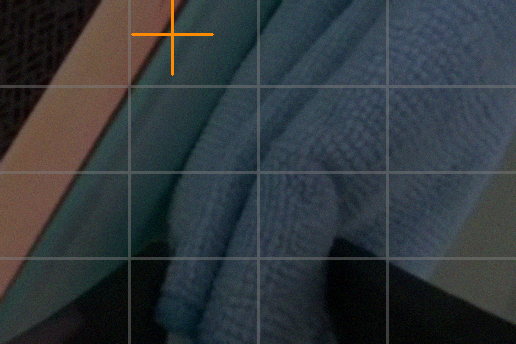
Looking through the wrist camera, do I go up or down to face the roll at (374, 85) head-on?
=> Up.
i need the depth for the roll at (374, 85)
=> Around 0.097m.
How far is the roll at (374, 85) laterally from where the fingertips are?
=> Right 0.025m.
